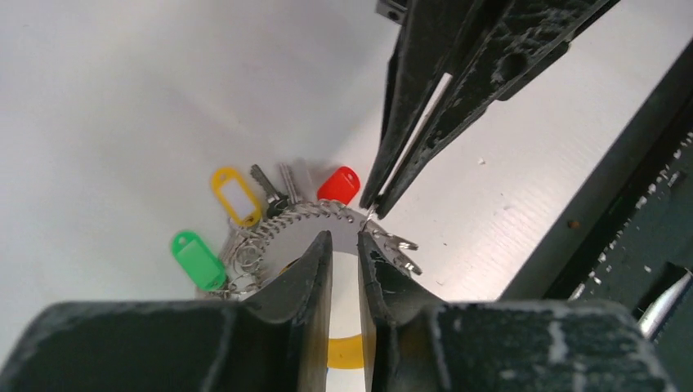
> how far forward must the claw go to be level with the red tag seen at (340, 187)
approx. 9 cm
